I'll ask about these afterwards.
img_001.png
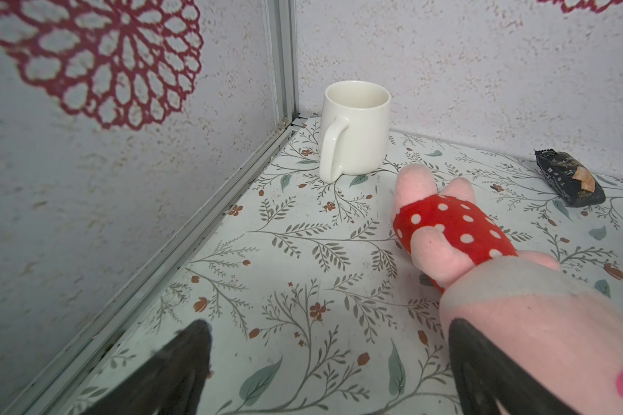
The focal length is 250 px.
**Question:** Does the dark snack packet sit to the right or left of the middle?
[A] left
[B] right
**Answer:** [B] right

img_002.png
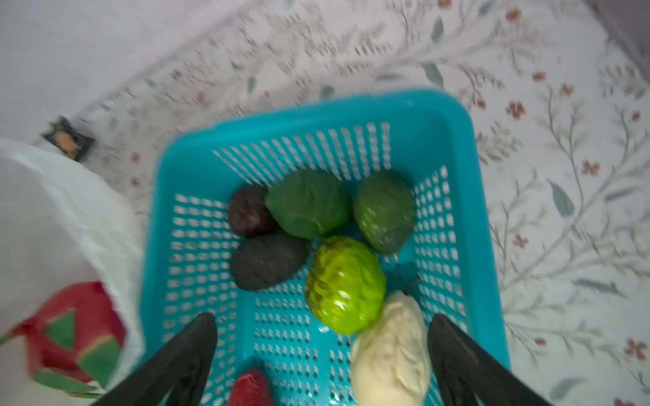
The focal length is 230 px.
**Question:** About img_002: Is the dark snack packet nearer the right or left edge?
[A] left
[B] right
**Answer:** [A] left

